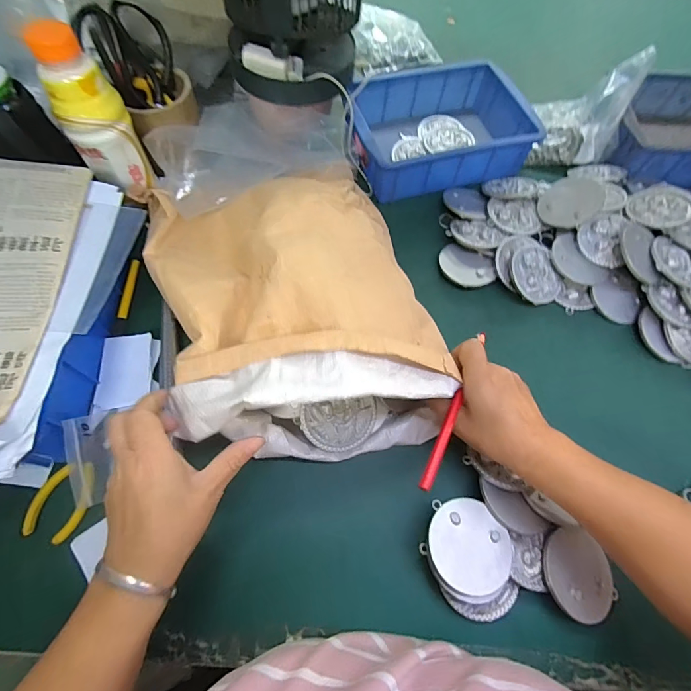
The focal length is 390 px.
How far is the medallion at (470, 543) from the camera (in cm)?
33.6
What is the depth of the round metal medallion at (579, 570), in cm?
34.1
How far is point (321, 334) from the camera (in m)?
0.322
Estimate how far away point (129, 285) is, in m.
0.451
